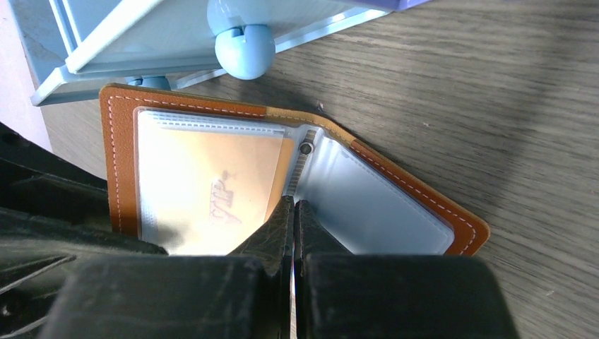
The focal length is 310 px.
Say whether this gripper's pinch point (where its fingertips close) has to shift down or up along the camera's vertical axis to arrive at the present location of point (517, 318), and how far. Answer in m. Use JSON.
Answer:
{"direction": "down", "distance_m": 0.034}

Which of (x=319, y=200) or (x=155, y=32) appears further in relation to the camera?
(x=319, y=200)

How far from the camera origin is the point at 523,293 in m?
0.10

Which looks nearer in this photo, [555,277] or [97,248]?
[555,277]

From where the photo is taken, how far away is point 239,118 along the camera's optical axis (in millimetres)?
120

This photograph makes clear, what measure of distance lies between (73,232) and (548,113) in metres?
0.17

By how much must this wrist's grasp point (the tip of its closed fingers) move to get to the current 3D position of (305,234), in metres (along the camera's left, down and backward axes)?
(-0.004, 0.003, 0.054)

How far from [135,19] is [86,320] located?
2.27 inches

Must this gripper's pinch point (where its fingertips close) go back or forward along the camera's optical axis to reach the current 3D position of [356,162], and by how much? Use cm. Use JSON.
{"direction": "back", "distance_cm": 2.9}

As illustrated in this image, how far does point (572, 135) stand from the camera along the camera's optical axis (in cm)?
8.1

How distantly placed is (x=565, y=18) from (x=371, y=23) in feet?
0.18

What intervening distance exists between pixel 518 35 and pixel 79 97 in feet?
0.57

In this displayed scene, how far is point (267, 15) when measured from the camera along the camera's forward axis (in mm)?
86

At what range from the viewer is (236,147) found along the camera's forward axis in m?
0.12

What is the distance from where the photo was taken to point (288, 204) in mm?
131

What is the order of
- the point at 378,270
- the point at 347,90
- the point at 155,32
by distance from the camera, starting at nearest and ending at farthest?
1. the point at 378,270
2. the point at 155,32
3. the point at 347,90

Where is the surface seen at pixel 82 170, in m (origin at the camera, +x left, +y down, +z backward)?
(0.108, 0.000, -0.149)

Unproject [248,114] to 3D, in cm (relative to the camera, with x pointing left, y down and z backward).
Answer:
(2.1, -2.2, -12.1)

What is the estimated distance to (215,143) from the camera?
120mm

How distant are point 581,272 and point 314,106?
0.11 metres

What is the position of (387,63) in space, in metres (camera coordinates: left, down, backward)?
(-0.031, -0.038, -0.108)

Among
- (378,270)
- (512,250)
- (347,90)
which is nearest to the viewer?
(378,270)

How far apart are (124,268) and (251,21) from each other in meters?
0.08

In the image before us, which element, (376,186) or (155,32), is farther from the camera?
(376,186)

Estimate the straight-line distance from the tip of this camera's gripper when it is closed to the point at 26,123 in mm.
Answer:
584

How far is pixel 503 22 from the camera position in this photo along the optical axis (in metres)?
0.08

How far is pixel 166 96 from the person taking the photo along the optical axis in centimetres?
10.9
